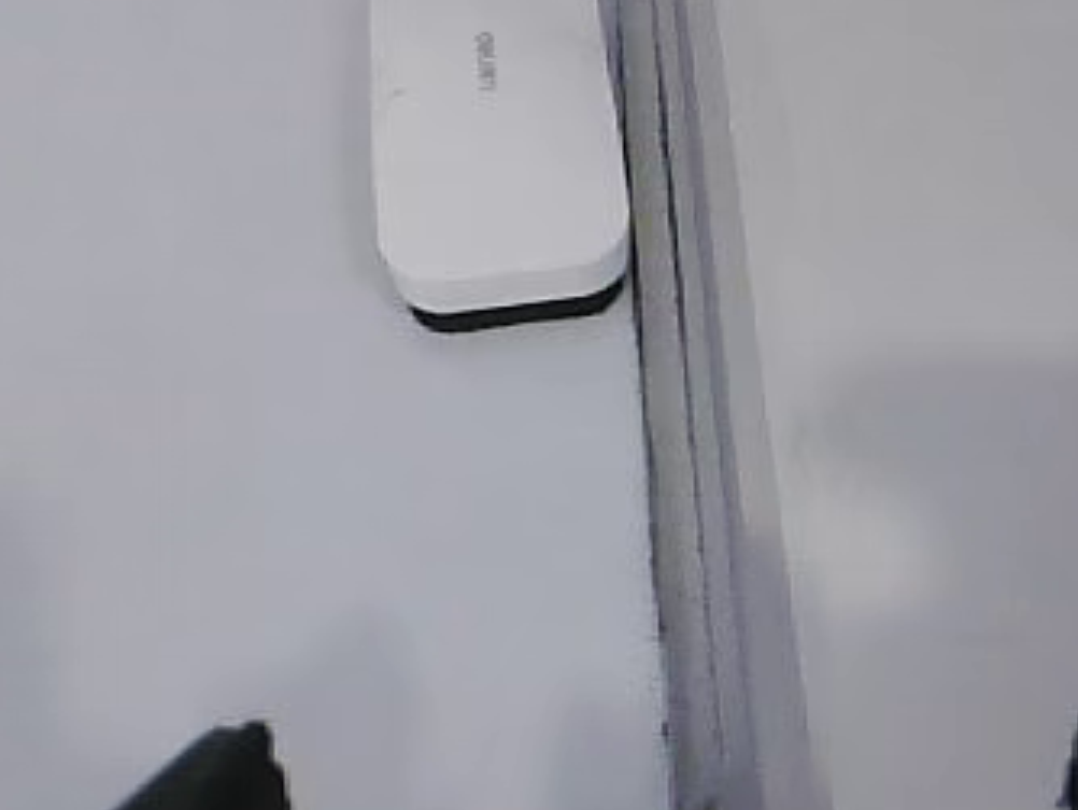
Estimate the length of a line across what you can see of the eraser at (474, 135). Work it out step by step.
True size ≈ 6.2 cm
Edge pixels: (371, 144), (619, 123)
Size in the image = √((619 - 371)² + (144 - 123)²) = 249 px
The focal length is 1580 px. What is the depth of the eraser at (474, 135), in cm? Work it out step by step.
Distance = focal length · true size / size in the image = 1580 · 6.2 / 249 = 39.3 cm
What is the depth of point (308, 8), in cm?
48.4
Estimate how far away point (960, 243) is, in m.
0.43
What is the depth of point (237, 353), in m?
0.40
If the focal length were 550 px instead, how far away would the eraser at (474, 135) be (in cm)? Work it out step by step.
Distance = focal length · true size / size in the image = 550 · 6.2 / 249 = 13.7 cm
